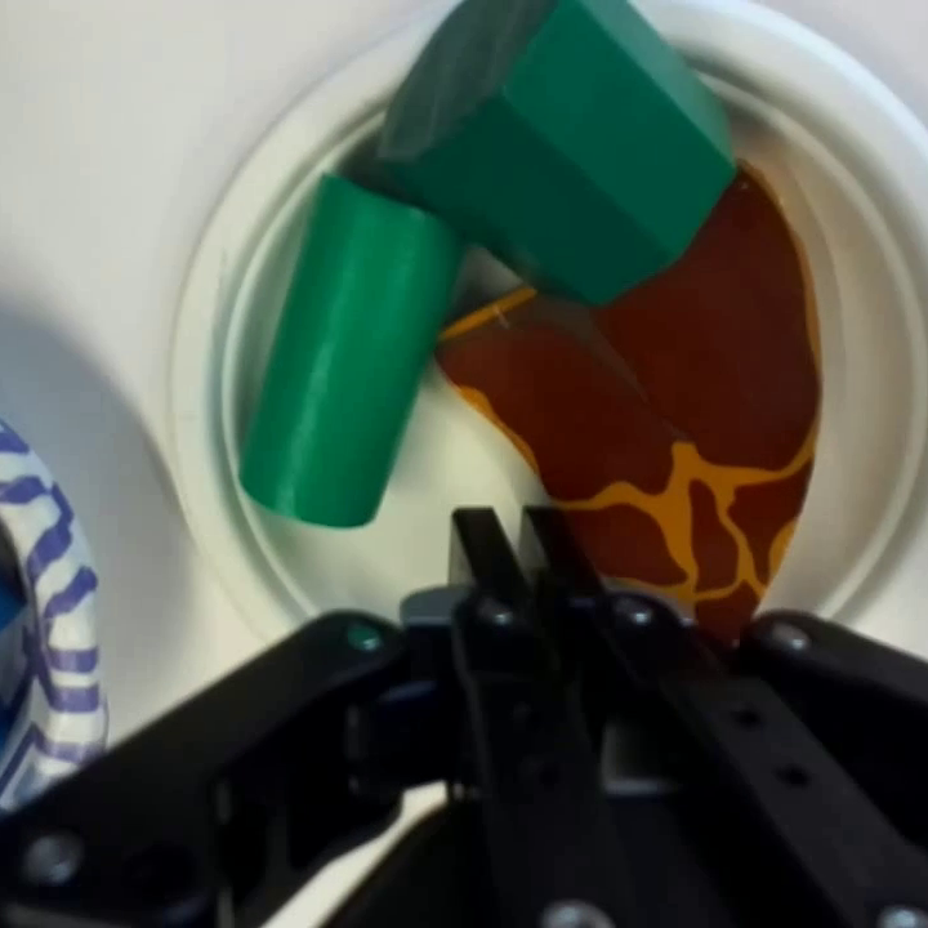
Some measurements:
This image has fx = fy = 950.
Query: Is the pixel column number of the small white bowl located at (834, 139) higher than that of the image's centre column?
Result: yes
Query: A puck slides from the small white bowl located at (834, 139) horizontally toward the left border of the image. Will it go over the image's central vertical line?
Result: yes
